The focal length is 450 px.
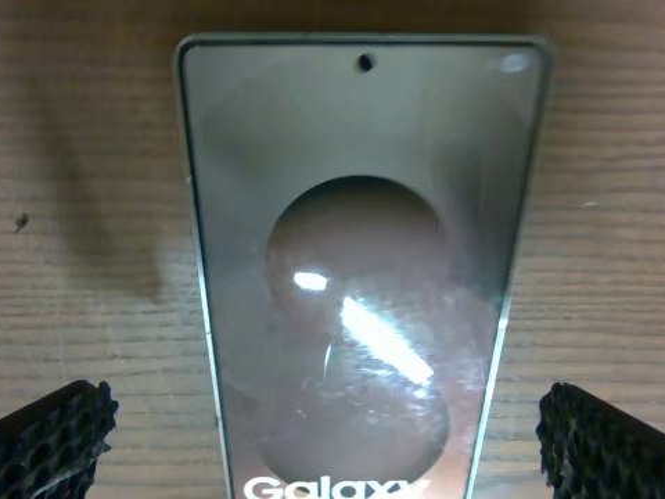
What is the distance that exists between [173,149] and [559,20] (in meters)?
0.094

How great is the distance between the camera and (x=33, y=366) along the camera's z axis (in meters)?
0.128

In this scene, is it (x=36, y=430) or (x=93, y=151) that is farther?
(x=93, y=151)

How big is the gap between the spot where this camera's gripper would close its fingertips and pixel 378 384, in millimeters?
36

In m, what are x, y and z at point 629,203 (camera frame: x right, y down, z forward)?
(0.079, -0.012, 0.120)

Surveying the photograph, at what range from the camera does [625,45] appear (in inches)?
4.11

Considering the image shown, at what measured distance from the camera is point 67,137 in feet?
0.343

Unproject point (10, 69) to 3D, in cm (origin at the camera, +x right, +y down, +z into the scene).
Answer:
(-7.2, -4.0, 9.8)

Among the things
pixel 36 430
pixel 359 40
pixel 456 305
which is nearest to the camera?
pixel 36 430

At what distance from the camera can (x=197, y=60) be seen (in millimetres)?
92

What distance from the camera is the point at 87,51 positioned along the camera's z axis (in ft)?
0.321

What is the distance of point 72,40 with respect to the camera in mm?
97

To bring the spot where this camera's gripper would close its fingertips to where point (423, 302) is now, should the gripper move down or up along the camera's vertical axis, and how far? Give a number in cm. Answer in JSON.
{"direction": "up", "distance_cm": 2.0}

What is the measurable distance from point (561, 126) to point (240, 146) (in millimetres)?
78

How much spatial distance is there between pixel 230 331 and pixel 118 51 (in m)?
0.071

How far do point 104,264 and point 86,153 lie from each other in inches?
1.14

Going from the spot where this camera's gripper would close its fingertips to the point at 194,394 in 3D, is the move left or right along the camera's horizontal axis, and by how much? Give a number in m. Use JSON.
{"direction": "left", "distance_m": 0.040}

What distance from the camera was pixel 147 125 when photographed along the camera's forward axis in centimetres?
10.5

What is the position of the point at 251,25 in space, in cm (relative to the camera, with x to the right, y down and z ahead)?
(-1.8, -4.9, 9.8)

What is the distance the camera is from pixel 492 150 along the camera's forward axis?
0.103m

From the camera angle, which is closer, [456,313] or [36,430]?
[36,430]

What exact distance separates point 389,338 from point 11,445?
0.084 m

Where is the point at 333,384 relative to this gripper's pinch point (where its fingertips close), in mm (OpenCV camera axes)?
(2, 4, 31)

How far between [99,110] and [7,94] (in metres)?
0.020

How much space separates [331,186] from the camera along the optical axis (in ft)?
0.342

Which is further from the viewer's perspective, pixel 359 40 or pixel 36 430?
pixel 359 40

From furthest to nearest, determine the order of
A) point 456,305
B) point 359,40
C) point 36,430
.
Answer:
point 456,305 → point 359,40 → point 36,430
